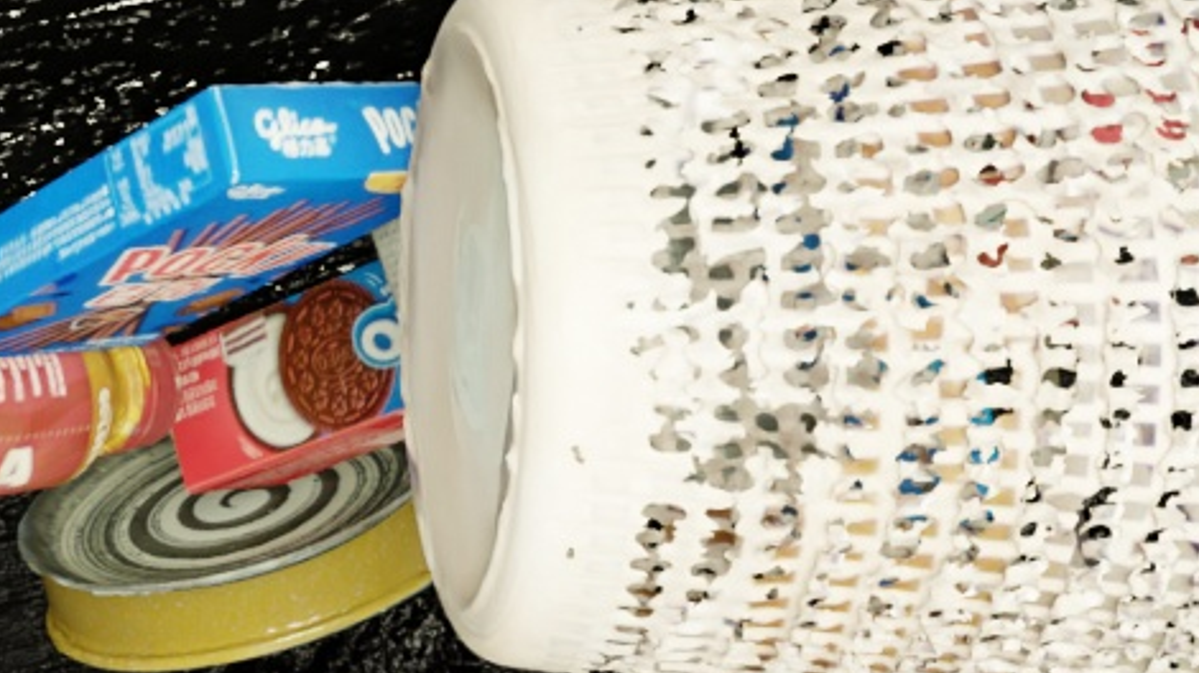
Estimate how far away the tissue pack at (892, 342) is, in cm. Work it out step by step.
Endpoints: (838, 12), (845, 592)
Real span ≈ 17.2 cm
Span in the image = √((845 − 838)² + (592 − 12)²) = 580 px
Focal length ≈ 2340 px
Distance = focal length × real span / span in the image = 2340 × 17.2 / 580 = 69.4 cm
